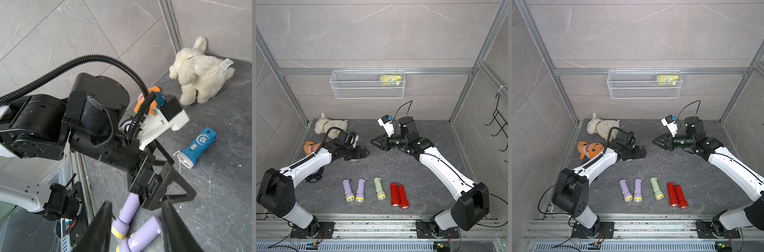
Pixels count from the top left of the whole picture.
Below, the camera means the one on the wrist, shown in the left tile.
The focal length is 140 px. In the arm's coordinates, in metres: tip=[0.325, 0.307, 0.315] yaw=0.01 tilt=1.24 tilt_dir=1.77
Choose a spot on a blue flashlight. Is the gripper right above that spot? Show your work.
Blue flashlight: at (197, 148)
Where the gripper would land: (205, 244)
Gap right in the image ≈ 0.038 m (measured parallel to the ground, though from here the point appears left of the landing spot)
Gap up in the image ≈ 0.185 m
Image right, in the arm's axes = (cos(yaw), sin(yaw)) = (cos(0.01), sin(0.01)) = (1.000, 0.010)
Image up, in the arm's axes = (-sin(yaw), cos(yaw)) = (-0.010, 1.000)
Move = gap right · image right + gap up · image up = 0.038 · (1.000, 0.010) + 0.185 · (-0.010, 1.000) = (0.036, 0.185) m
Target = tip + move = (0.325, 0.307) + (0.036, 0.185) = (0.361, 0.492) m
Distance to move = √(0.036² + 0.185²) = 0.188 m
Lined up (within 0.02 m)? 0.188 ≥ 0.02, so no
